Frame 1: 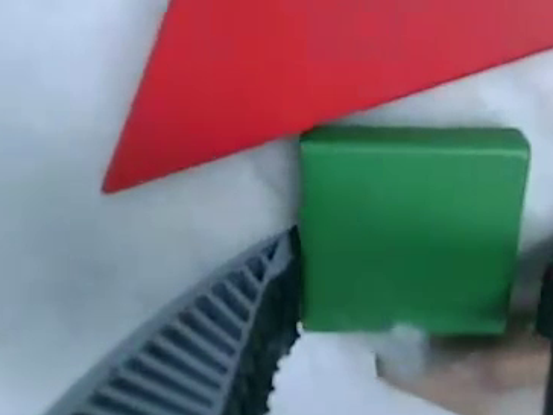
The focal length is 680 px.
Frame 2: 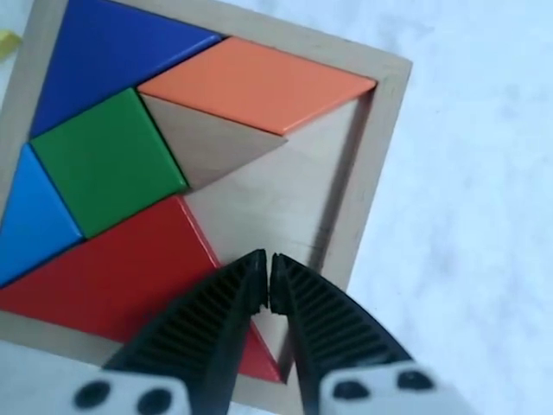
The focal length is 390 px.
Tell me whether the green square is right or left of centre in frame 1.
right
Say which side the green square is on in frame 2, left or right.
left
